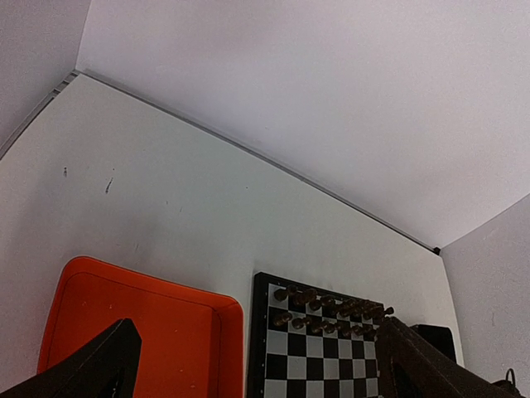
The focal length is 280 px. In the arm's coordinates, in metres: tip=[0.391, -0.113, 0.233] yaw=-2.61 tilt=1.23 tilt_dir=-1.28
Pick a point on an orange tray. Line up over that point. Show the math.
Orange tray: at (190, 327)
Going straight down, the gripper lands at: (134, 365)
Error right in the picture ~ 0.056 m
Error up in the picture ~ 0.056 m
Picture right, in the arm's axes = (cos(yaw), sin(yaw)) = (cos(-2.61), sin(-2.61)) = (-0.862, -0.507)
Picture up, in the arm's axes = (-sin(yaw), cos(yaw)) = (0.507, -0.862)
Move = error right * picture right + error up * picture up = 0.056 * (-0.862, -0.507) + 0.056 * (0.507, -0.862) = (-0.020, -0.077) m
Goal = tip + move = (0.391, -0.113) + (-0.020, -0.077) = (0.371, -0.190) m
Length of the move = sqrt((-0.020)**2 + (-0.077)**2) = 0.080 m
Lined up to begin with (within 0.02 m)? 0.080 >= 0.02, so no
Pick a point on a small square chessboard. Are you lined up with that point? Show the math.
Small square chessboard: at (304, 362)
Going straight down, the gripper lands at: (134, 365)
Error right in the picture ~ 0.210 m
Error up in the picture ~ 0.025 m
Picture right, in the arm's axes = (cos(yaw), sin(yaw)) = (cos(-2.61), sin(-2.61)) = (-0.862, -0.507)
Picture up, in the arm's axes = (-sin(yaw), cos(yaw)) = (0.507, -0.862)
Move = error right * picture right + error up * picture up = 0.210 * (-0.862, -0.507) + 0.025 * (0.507, -0.862) = (-0.168, -0.128) m
Goal = tip + move = (0.391, -0.113) + (-0.168, -0.128) = (0.223, -0.241) m
Length of the move = sqrt((-0.168)**2 + (-0.128)**2) = 0.211 m
Lined up (within 0.02 m)? 0.211 >= 0.02, so no
